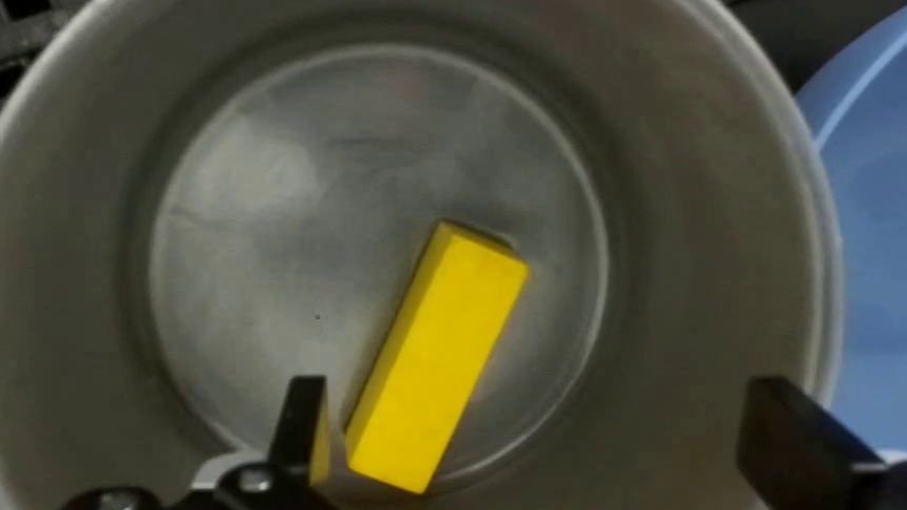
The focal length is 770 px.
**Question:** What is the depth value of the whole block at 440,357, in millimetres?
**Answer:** 233 millimetres

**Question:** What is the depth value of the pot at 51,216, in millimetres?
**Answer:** 179 millimetres

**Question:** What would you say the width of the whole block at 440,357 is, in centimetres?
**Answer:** 3.2 centimetres

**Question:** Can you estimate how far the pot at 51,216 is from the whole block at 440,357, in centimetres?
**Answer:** 11.4 centimetres

